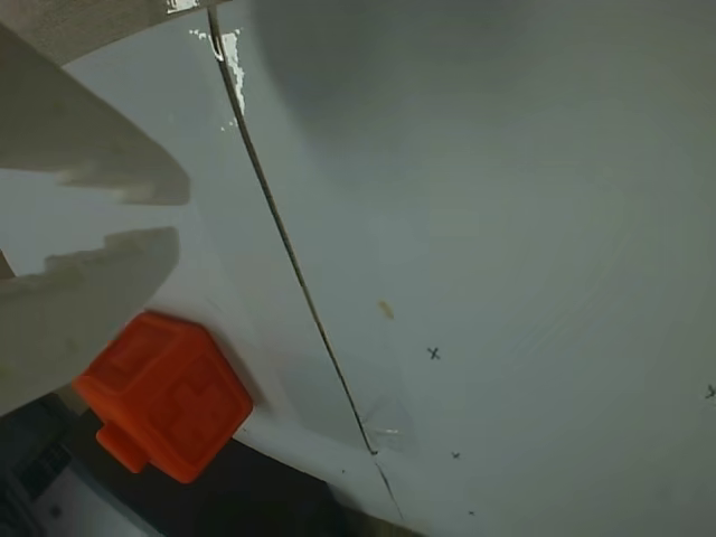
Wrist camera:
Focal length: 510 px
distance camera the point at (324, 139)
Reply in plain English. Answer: 8.5cm.
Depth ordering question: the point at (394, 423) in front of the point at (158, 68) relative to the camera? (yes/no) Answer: No
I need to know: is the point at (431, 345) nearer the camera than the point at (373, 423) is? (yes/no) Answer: Yes
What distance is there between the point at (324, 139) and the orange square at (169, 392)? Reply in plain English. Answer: I get 10.0cm.
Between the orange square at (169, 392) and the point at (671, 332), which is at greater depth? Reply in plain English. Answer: The orange square at (169, 392) is deeper.
